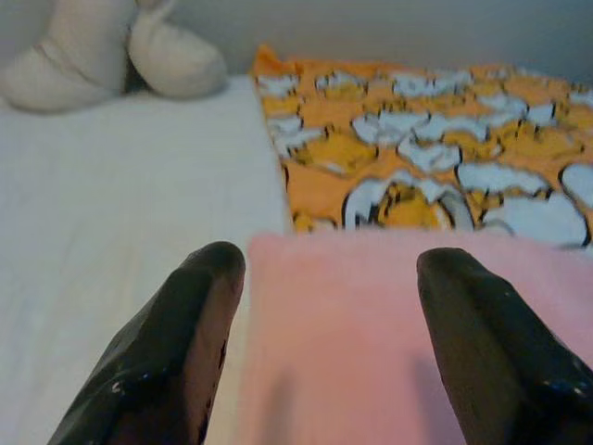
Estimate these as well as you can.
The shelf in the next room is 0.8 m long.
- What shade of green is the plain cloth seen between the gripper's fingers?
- That cloth isn't green; it is pink.
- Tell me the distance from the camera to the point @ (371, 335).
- 6.9 inches.
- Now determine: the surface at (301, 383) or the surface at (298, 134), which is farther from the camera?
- The surface at (298, 134).
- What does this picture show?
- Two dark gripper fingers are held over a plain pink cloth, with an orange patterned cloth beyond it and a pale, rounded, soft-looking object at the top left on a white surface.
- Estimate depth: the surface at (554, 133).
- 26.9 inches.
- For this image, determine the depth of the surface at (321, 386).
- 6.5 inches.
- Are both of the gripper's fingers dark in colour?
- Yes, both are dark.
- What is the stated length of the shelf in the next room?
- The shelf is 0.8 m long.
